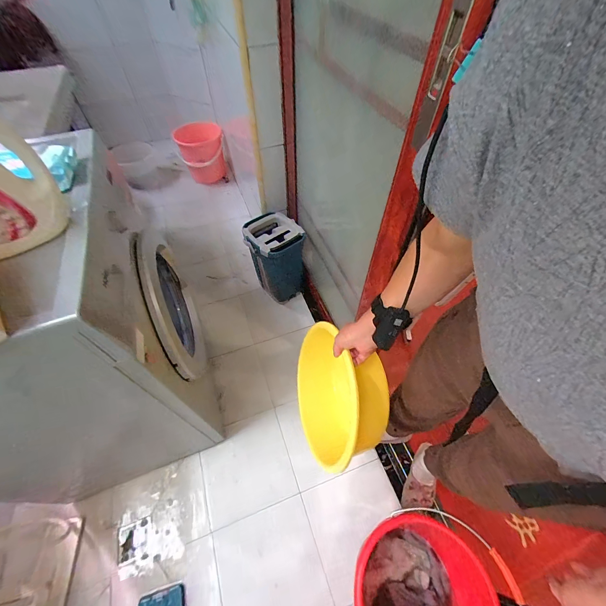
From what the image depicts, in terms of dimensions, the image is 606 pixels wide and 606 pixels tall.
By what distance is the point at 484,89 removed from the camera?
176mm

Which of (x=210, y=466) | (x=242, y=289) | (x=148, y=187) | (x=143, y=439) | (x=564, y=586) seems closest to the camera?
(x=564, y=586)

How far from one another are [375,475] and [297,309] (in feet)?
2.757

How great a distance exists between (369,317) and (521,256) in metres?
0.318

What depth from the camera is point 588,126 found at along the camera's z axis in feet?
0.465

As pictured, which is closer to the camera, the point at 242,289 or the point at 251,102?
the point at 251,102

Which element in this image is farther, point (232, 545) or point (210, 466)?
point (210, 466)

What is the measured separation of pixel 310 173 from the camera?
1089 millimetres

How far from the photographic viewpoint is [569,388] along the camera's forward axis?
0.183m

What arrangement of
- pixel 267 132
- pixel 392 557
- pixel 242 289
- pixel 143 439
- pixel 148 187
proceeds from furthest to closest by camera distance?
1. pixel 148 187
2. pixel 242 289
3. pixel 267 132
4. pixel 143 439
5. pixel 392 557

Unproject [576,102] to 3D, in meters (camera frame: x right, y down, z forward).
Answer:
(0.135, -0.099, 0.142)

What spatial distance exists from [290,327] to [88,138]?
3.540 ft

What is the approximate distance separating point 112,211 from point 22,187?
0.181 meters

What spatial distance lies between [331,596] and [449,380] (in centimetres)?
79.5

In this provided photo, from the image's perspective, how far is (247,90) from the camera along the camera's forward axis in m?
1.081

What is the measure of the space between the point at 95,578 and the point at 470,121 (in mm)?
1389

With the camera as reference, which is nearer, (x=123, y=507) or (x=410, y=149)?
(x=410, y=149)

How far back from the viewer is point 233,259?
1.541m

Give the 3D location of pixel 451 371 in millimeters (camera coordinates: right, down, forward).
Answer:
(275, 127, 534)

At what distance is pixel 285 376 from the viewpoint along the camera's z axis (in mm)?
1221

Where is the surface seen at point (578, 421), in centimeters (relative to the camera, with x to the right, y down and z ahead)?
(17.9, 7.7, 18.7)

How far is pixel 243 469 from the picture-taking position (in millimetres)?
1045

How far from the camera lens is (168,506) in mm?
969
